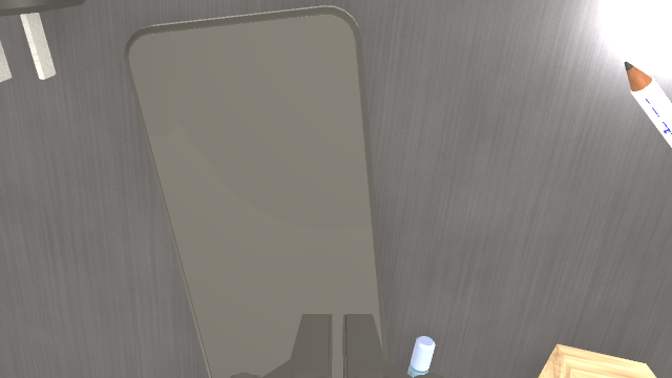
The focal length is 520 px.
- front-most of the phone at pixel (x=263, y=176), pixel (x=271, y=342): the phone at pixel (x=263, y=176)
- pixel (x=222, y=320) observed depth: 19.7 cm
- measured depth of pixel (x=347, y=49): 15.7 cm
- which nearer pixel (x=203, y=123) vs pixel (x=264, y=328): pixel (x=203, y=123)
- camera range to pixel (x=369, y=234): 18.2 cm
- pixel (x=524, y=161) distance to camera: 18.0 cm
